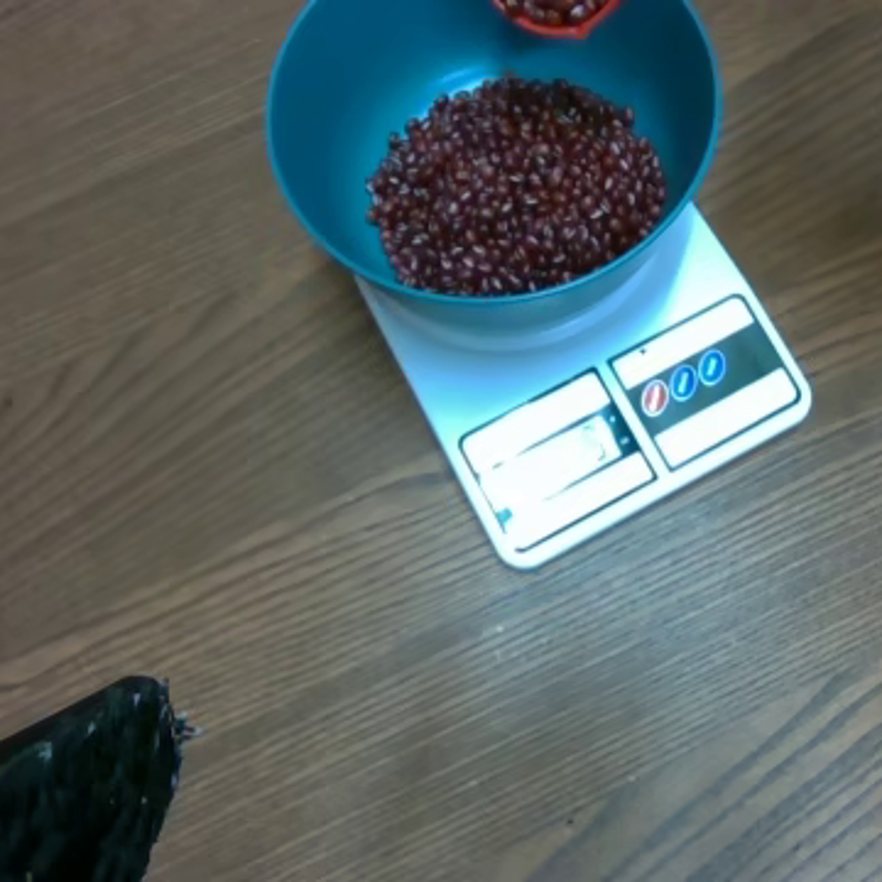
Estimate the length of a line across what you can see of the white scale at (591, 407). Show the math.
Real size ≈ 15.2 cm
Edge pixels: (434, 432), (738, 274)
Size in the image = √((738 - 434)² + (432 - 274)²) = 343 px
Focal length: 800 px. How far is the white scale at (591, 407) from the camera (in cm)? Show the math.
Distance from the camera = focal length · real size / size in the image = 800 · 15.2 / 343 = 35.5 cm
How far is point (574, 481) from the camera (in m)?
0.339
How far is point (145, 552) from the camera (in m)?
0.355
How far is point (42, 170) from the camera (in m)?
0.415
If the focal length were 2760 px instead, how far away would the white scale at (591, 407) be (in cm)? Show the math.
Distance from the camera = focal length · real size / size in the image = 2760 · 15.2 / 343 = 122.3 cm
